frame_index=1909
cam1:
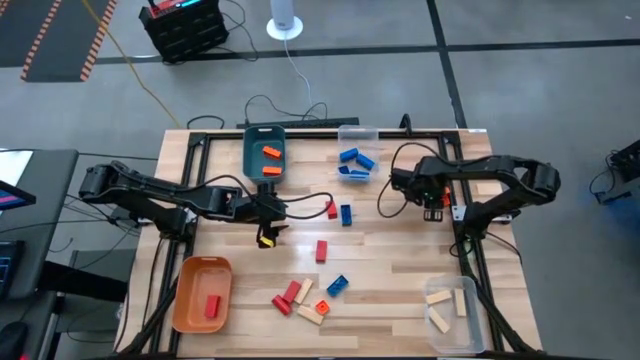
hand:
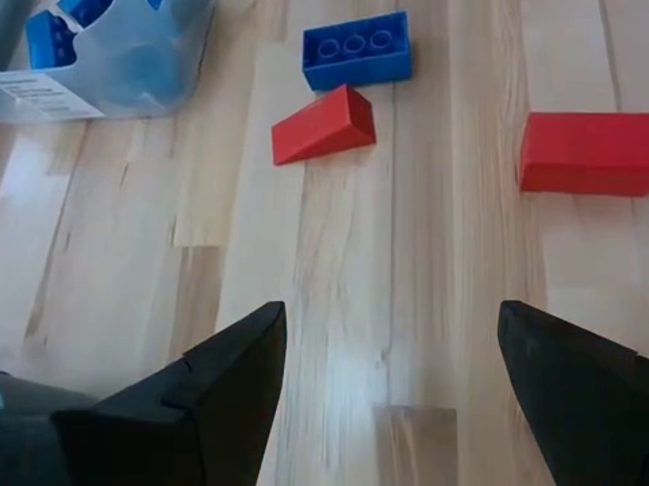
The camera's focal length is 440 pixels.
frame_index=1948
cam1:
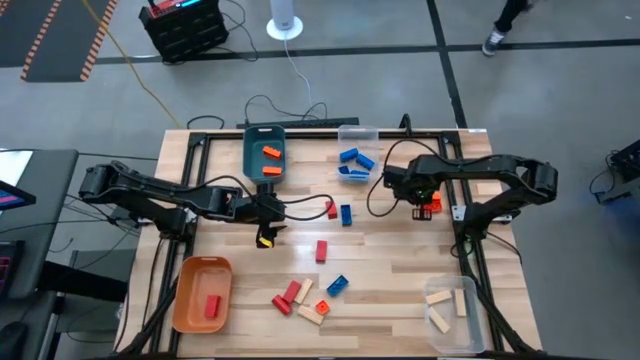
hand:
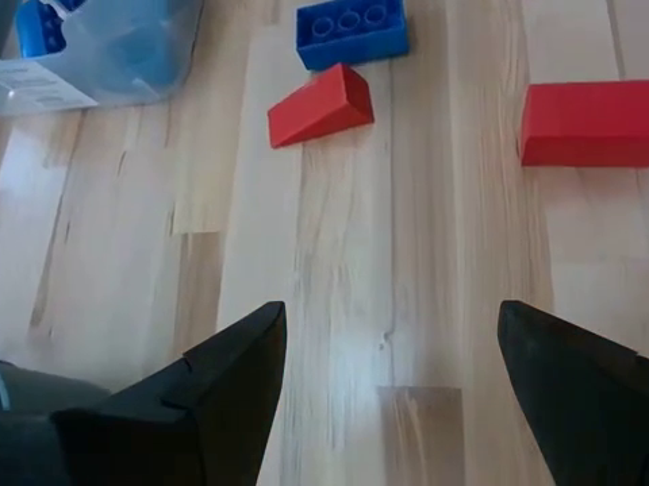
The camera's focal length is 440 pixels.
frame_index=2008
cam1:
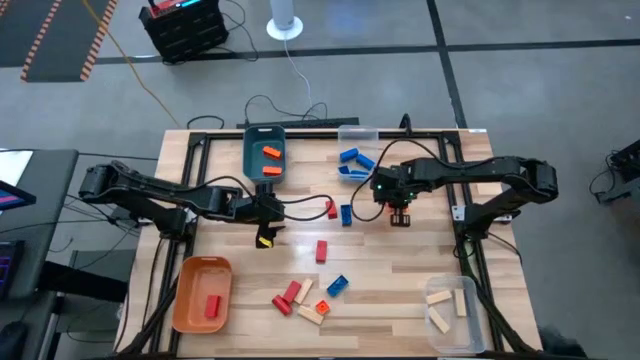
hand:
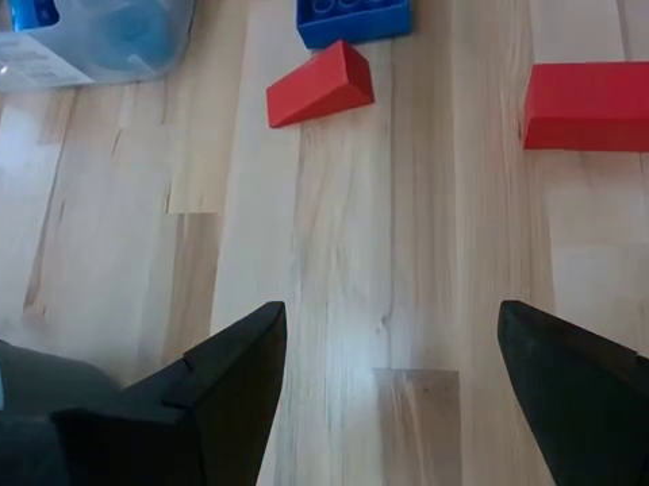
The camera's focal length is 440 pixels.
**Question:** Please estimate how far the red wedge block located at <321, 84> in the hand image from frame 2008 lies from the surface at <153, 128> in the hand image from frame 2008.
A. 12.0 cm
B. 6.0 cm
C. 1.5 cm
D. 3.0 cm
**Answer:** A. 12.0 cm

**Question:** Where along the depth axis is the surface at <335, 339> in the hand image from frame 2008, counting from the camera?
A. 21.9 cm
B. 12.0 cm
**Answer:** A. 21.9 cm

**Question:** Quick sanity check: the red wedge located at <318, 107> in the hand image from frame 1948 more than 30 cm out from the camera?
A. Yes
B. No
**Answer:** B. No

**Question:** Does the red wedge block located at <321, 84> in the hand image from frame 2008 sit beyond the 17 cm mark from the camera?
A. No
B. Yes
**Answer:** B. Yes

